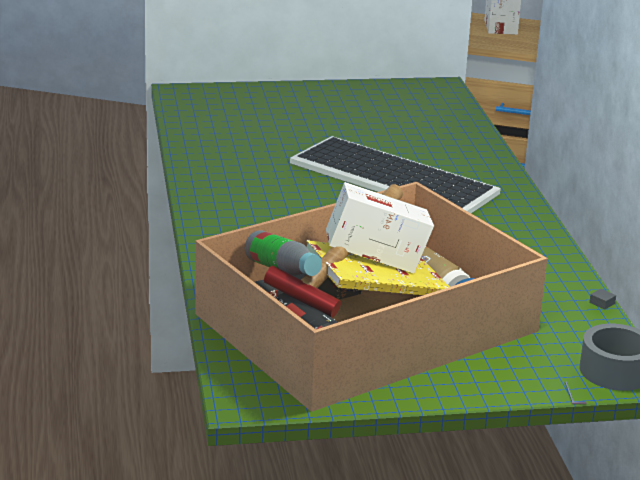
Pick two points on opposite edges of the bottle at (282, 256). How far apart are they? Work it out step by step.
True size ~ 4.3 cm
Edges: (279, 268), (288, 239)
Size in the image = sqrt((288 - 279)**2 + (268 - 239)**2) = 30 px
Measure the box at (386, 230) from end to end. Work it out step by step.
True size ~ 14.2 cm
Edges: (332, 212), (426, 243)
Size in the image = sqrt((426 - 332)**2 + (243 - 212)**2) = 99 px
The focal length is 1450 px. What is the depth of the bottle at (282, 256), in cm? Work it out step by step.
Depth = focal length * true size / size in the image = 1450 * 4.3 / 30 = 207.8 cm
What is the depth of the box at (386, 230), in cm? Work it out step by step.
Depth = focal length * true size / size in the image = 1450 * 14.2 / 99 = 208.0 cm
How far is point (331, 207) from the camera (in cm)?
217.5
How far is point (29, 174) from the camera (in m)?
4.168
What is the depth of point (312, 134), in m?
2.730
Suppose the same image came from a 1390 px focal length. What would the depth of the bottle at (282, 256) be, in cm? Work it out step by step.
Depth = focal length * true size / size in the image = 1390 * 4.3 / 30 = 199.2 cm
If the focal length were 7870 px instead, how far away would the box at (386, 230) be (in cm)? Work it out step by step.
Depth = focal length * true size / size in the image = 7870 * 14.2 / 99 = 1128.8 cm
